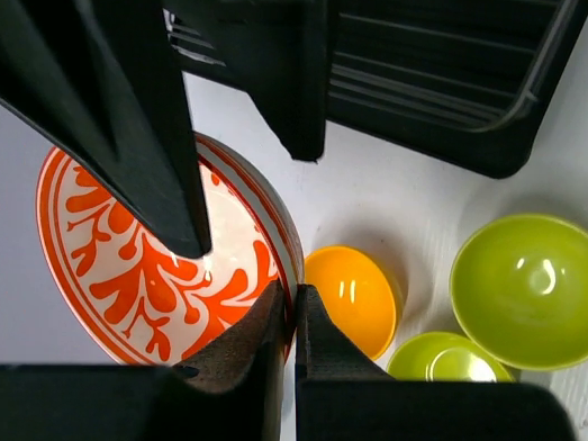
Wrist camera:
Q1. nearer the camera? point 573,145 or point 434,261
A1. point 573,145

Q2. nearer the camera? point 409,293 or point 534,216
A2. point 534,216

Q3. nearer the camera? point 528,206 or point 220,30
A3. point 220,30

